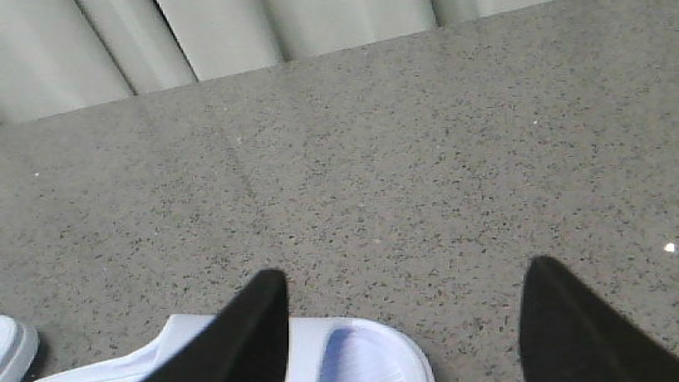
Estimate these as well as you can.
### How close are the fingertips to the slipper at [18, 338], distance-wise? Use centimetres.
Close to 34.8 centimetres.

